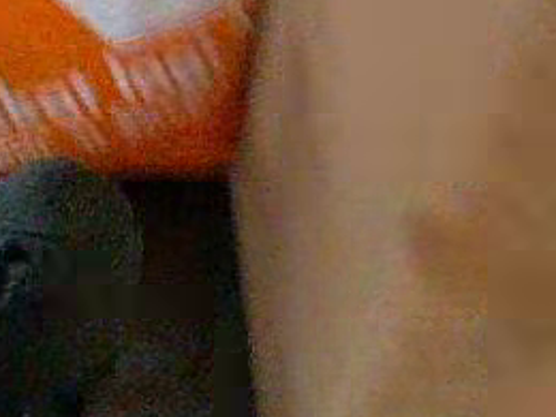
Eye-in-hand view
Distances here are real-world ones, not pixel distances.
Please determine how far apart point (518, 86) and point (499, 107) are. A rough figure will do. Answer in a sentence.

A straight line from point (518, 86) to point (499, 107) would be 4 mm long.

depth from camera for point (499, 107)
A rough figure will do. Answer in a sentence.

The camera sees point (499, 107) at a depth of 114 mm.

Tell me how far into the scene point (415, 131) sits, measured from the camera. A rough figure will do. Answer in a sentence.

The range from the camera to point (415, 131) is 140 mm.

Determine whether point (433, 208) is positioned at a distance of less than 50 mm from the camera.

No

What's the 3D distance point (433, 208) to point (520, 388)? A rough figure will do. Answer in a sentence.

The straight-line distance between point (433, 208) and point (520, 388) is 66 mm.

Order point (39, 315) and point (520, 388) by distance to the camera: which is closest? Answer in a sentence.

Looking at point (39, 315) and point (520, 388), what sits nearer the lens is point (39, 315).

